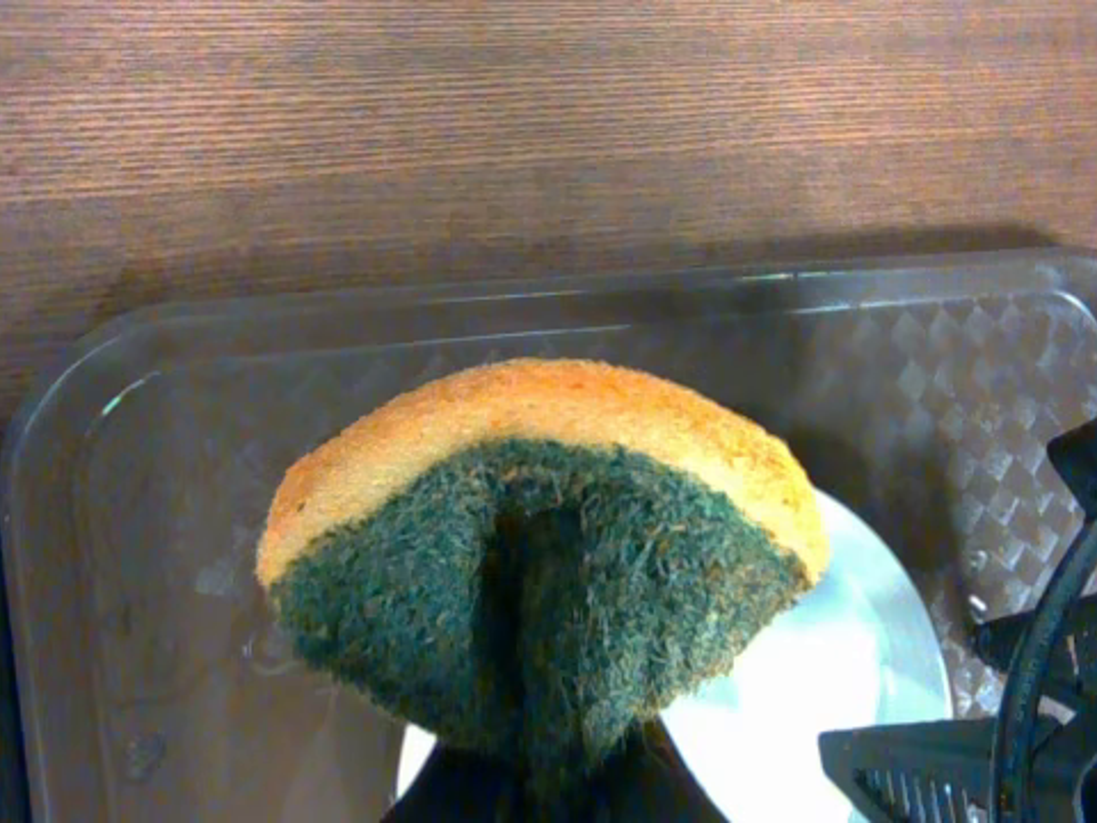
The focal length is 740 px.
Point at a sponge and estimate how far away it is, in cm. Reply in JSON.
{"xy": [542, 540], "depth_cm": 7.3}
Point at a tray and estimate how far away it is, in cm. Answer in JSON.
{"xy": [917, 364], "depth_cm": 28.6}
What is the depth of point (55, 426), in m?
0.195
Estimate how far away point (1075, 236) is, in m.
0.317
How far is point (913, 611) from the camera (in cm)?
26.9
